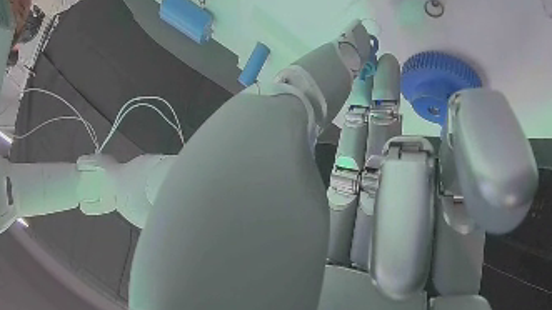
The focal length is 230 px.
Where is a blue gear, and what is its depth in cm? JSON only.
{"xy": [439, 82], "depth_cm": 11.4}
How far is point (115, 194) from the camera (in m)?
0.321
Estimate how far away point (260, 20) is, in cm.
19.4
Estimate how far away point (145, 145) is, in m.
1.149
